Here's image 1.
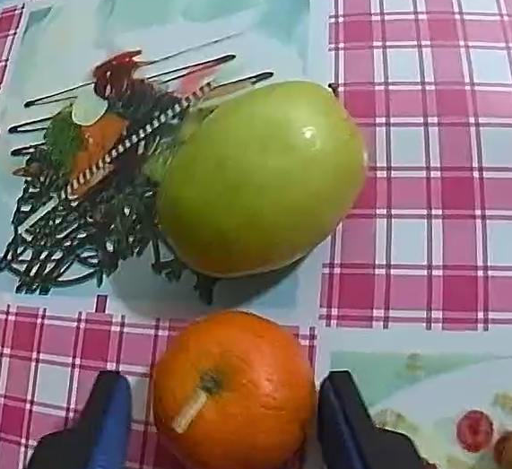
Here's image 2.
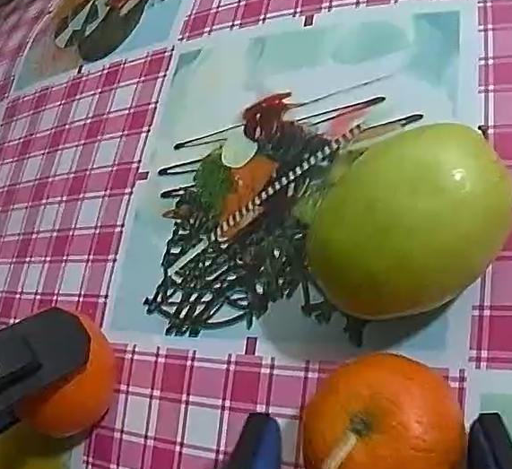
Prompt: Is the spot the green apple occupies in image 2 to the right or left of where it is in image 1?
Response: right

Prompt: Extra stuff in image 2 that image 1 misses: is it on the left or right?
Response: left

